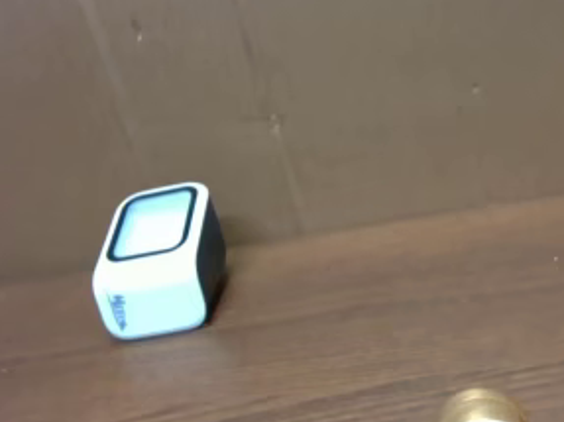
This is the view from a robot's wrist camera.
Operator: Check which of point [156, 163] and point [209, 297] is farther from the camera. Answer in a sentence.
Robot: Point [156, 163] is farther.
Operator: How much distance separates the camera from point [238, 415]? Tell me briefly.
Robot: About 41.9 cm.
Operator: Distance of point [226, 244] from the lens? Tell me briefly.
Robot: Estimated at 68.9 cm.
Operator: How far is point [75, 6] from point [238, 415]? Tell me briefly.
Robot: roughly 40.6 cm
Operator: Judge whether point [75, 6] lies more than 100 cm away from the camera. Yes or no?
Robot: no
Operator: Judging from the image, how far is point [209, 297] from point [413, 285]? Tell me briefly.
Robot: Approximately 17.1 cm.
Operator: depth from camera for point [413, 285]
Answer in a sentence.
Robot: I'd say 50.6 cm.
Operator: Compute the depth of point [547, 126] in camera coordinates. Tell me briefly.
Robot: Depth: 55.8 cm.
